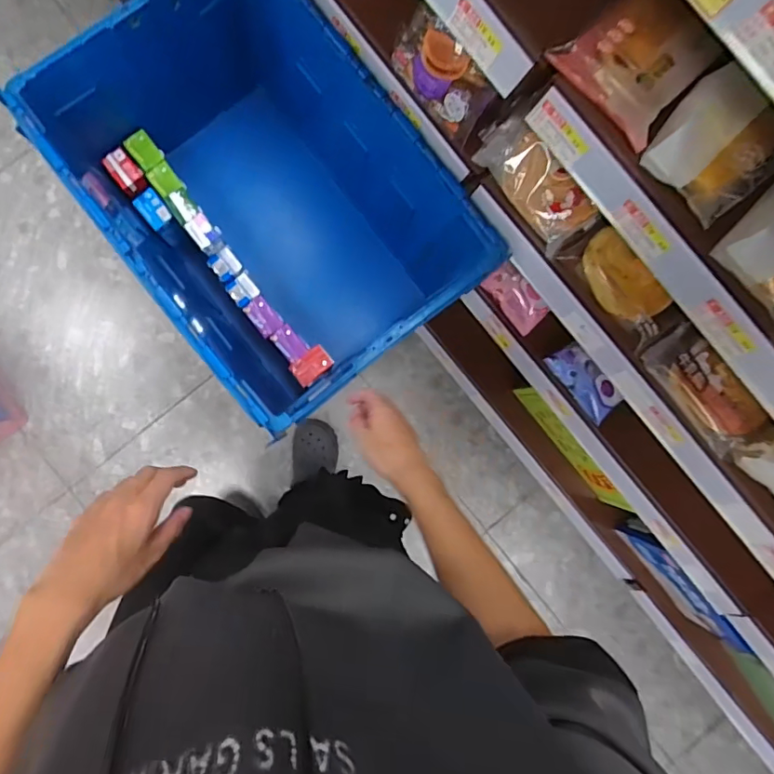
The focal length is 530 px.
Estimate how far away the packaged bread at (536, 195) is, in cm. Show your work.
Endpoints: (490, 128), (576, 236)
Physical size ≈ 17.4 cm
Apparent size = √((576 − 490)² + (236 − 128)²) = 138 px
Depth = focal length × physical size ÷ apparent size = 530 × 17.4 ÷ 138 = 66.8 cm
